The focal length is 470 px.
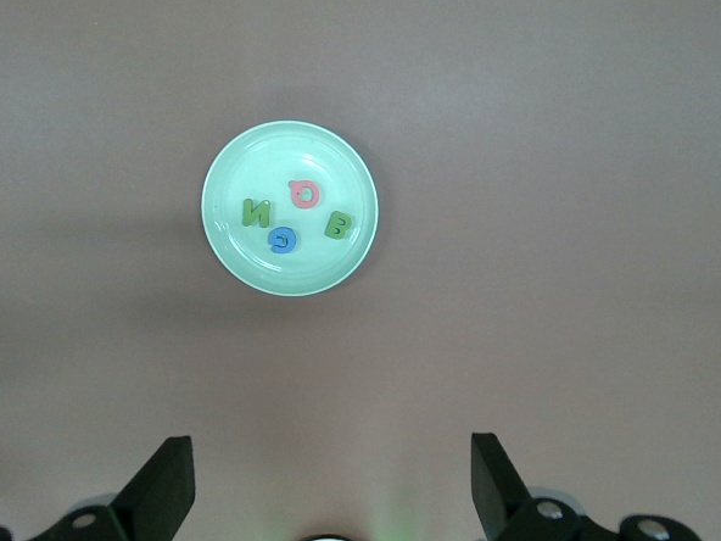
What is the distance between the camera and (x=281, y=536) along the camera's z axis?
0.672 m

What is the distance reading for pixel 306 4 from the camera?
19.76 inches

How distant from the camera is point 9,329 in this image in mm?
582

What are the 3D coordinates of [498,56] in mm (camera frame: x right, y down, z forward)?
(154, -238, 521)

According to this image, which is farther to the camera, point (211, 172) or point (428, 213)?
point (428, 213)

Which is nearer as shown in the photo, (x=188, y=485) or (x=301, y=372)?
(x=188, y=485)

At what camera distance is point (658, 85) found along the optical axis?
53.3 cm

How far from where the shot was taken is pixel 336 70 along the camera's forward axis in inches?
20.46

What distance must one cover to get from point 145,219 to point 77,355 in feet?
0.659

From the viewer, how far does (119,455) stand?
2.066 ft

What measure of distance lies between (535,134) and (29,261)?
24.26 inches

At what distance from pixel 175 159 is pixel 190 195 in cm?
4.4

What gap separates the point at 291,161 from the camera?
0.538m

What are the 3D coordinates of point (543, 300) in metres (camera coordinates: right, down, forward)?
(0.232, 0.038, 0.594)

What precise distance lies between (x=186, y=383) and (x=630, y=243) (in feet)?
1.926

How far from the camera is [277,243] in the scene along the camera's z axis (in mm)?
556

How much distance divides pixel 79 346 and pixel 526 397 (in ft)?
1.909

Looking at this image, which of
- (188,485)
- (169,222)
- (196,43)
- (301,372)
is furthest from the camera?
(301,372)

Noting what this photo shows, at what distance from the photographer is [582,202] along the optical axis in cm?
56.4

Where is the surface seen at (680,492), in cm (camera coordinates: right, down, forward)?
(46.4, 32.3, 67.4)

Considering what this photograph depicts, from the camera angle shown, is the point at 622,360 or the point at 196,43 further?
the point at 622,360

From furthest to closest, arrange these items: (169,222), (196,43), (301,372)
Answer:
(301,372), (169,222), (196,43)

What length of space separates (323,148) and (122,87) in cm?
23.0
